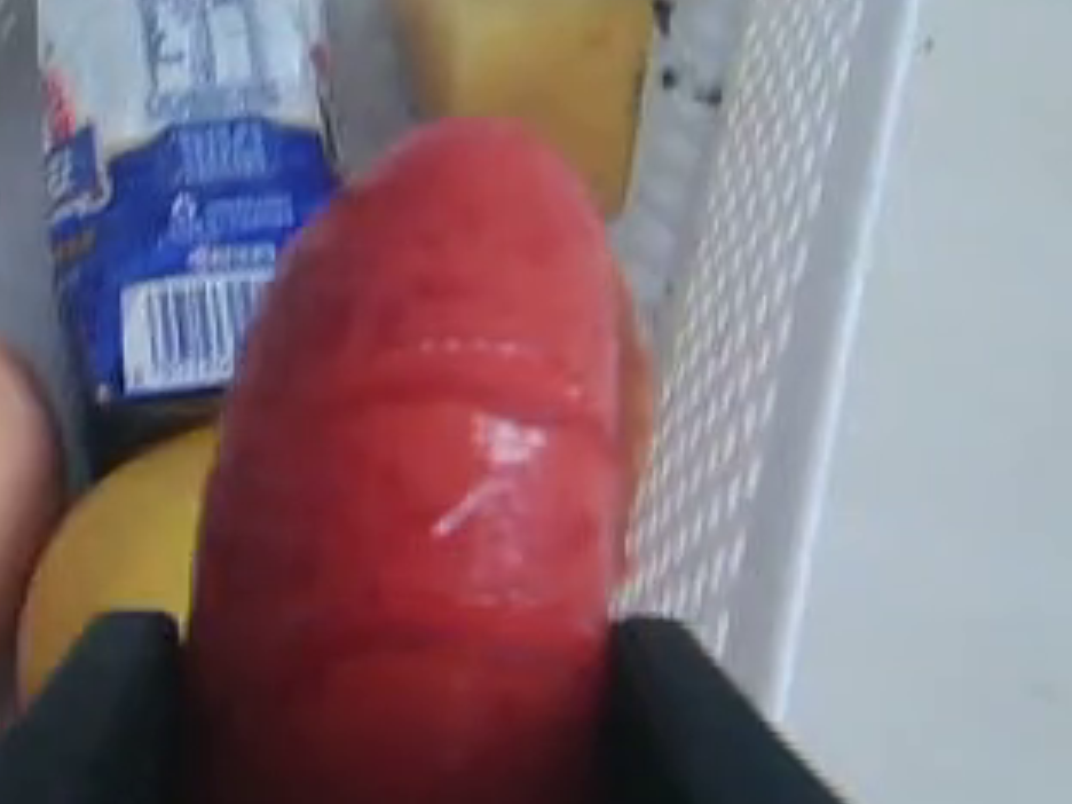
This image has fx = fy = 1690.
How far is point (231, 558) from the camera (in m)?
0.10
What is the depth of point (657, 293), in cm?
29.3
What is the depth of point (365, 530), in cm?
9.8
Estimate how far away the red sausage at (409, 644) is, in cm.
10.2
